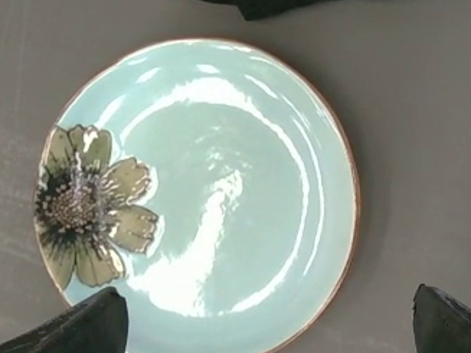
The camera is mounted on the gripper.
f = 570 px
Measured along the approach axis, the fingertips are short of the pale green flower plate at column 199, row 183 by 16.3 cm.
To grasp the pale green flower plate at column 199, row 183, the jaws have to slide left.
